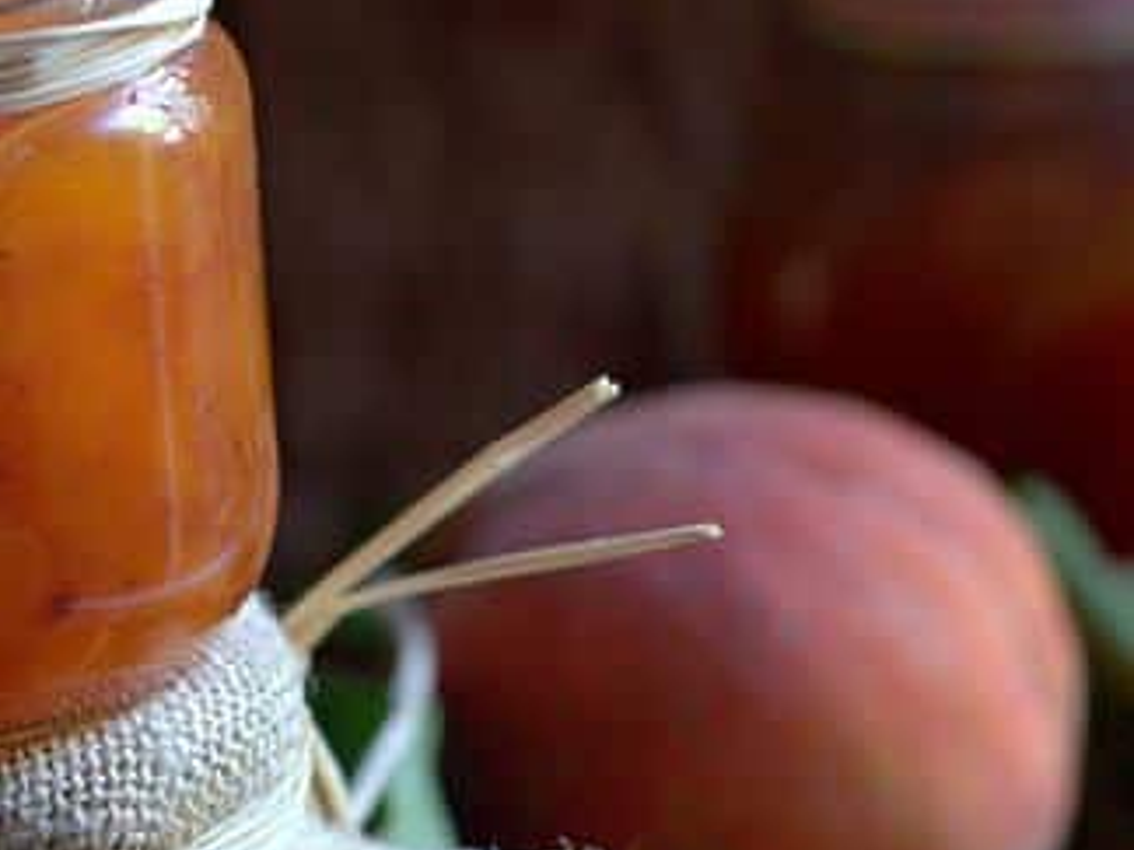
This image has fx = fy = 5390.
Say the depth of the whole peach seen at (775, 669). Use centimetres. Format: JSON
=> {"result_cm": 63}
